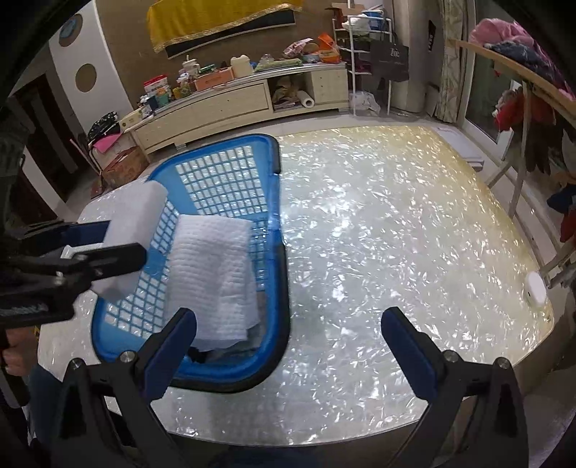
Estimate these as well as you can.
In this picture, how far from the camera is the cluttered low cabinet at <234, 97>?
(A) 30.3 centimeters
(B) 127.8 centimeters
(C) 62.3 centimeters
B
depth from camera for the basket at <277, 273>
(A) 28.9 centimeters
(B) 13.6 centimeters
B
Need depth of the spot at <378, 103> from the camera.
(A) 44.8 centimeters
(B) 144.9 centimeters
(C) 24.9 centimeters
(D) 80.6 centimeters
B
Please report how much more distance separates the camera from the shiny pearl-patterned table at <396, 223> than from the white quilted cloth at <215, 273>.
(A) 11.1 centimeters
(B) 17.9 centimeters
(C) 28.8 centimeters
A
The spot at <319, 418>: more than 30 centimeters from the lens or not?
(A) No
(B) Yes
A
